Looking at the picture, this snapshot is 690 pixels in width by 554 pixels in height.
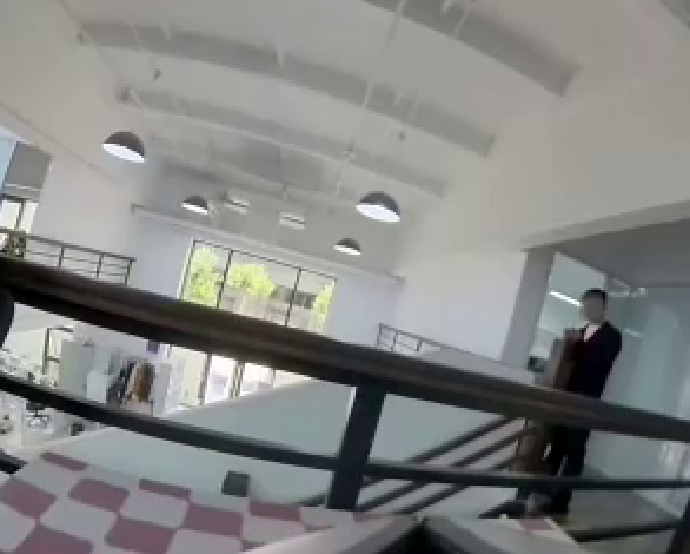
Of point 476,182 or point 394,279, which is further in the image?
point 394,279

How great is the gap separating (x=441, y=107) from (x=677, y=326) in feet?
12.15

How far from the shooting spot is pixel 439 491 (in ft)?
6.84

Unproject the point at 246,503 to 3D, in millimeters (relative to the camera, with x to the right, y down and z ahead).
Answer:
(-171, 351, 497)

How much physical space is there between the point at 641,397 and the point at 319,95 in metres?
5.14

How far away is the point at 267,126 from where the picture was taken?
5.06 metres

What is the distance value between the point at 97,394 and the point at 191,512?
6216mm

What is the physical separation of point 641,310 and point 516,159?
8.035ft

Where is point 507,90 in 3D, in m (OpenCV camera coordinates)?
(1.563, -1.959, 3.271)

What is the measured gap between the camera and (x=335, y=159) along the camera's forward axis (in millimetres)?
5144

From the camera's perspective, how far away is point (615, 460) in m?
2.90

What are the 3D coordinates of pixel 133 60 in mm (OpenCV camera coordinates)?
(-2712, -2776, 4090)

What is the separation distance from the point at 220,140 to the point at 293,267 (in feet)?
7.62

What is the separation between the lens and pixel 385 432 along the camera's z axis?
205.7cm

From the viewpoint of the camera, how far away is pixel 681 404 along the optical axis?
8.330 feet

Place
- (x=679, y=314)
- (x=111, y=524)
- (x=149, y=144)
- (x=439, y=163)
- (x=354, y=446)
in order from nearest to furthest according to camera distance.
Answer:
(x=111, y=524) < (x=354, y=446) < (x=679, y=314) < (x=439, y=163) < (x=149, y=144)

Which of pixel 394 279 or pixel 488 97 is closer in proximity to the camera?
pixel 488 97

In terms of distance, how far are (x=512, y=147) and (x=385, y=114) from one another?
1.51 m

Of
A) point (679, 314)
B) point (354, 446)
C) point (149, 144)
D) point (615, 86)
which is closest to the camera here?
point (354, 446)

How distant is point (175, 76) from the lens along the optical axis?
4368 mm

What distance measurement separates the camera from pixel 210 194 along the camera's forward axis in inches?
232.12

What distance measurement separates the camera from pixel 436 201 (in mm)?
5802

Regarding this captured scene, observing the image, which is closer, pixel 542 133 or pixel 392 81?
pixel 542 133
